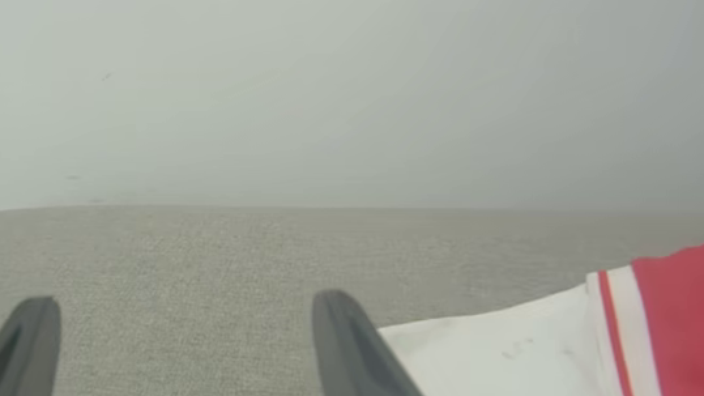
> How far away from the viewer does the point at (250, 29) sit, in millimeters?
590mm.
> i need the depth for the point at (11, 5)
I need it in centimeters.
58.4cm.
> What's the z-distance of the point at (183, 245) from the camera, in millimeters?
387mm.
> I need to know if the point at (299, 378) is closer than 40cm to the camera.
Yes.
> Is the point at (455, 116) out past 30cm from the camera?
Yes.
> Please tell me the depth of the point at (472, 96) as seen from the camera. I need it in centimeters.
60.8cm.
